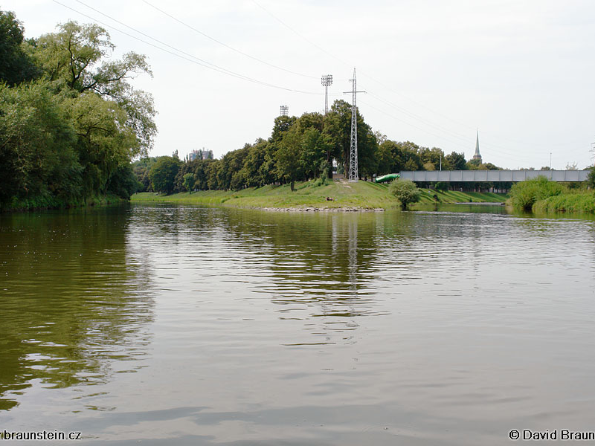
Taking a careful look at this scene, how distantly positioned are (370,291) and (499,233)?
84.7 feet

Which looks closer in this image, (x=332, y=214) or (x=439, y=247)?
(x=439, y=247)

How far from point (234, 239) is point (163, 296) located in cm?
1753

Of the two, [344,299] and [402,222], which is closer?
[344,299]

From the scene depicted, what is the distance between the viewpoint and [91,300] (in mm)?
12906

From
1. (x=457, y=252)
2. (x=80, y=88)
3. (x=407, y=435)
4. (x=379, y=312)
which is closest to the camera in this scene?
(x=407, y=435)

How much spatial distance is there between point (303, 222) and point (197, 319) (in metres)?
40.8

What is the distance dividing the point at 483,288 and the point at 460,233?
22.9 m

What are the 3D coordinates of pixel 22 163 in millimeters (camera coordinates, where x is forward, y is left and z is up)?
(45441, 23427, 5102)

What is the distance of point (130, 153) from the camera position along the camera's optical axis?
2634 inches

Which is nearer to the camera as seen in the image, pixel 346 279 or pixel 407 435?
pixel 407 435

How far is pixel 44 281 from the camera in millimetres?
15518

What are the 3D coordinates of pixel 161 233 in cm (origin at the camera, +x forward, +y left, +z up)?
(3489, 893, -71)

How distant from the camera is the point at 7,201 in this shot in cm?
5092

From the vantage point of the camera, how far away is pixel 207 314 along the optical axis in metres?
11.6

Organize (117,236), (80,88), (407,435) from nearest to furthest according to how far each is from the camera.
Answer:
1. (407,435)
2. (117,236)
3. (80,88)

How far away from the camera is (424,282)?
16494mm

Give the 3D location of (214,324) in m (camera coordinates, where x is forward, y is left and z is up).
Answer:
(10.71, 1.67, -2.04)

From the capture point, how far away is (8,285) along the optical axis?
14.8 meters

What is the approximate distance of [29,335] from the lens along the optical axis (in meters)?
9.70

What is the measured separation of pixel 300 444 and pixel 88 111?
201 feet

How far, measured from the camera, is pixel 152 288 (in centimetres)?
1466

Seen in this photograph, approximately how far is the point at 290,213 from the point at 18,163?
130 feet
